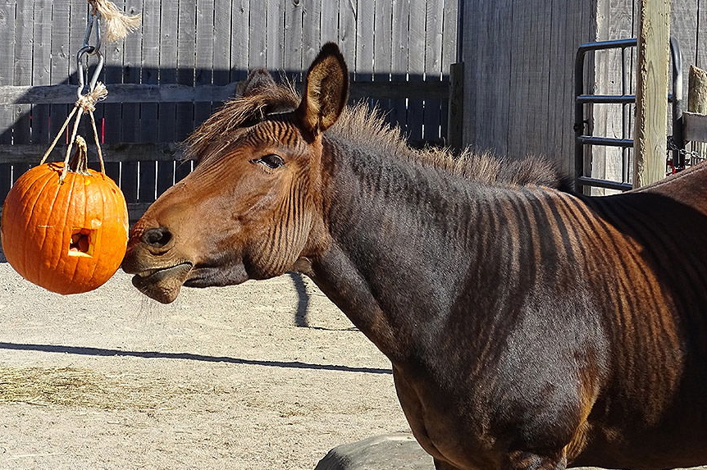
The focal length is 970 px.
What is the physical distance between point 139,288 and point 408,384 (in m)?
0.83

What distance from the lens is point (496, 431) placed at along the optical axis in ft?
8.81

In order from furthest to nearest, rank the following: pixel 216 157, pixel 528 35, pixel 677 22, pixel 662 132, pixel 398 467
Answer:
pixel 528 35
pixel 677 22
pixel 662 132
pixel 398 467
pixel 216 157

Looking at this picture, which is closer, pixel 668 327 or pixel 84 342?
pixel 668 327

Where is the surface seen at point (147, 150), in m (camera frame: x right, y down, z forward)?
(-2.43, -1.00, 11.44)

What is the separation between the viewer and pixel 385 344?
9.32ft

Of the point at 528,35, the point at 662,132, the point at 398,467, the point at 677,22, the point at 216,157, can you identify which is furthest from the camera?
the point at 528,35

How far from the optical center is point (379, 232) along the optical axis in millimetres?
2851

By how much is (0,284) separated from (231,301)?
89.6 inches

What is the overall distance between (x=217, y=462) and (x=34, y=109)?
827 cm

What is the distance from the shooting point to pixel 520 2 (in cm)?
928

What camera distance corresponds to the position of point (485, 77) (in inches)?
420

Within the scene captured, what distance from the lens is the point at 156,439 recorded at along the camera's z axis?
5.35 m

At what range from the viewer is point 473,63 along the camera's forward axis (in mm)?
11162

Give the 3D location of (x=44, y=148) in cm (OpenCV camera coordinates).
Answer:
(-363, -102, 1139)

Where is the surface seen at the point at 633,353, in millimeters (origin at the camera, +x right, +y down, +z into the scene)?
(795, 338, 2782)

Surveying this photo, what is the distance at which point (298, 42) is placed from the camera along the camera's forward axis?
1233cm

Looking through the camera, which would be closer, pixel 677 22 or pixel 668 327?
pixel 668 327

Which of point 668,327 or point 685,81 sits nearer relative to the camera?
point 668,327

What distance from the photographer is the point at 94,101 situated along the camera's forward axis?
122 inches

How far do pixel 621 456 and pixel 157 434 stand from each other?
10.6ft

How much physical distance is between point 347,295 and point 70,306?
6278 millimetres

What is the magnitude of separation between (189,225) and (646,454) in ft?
4.81
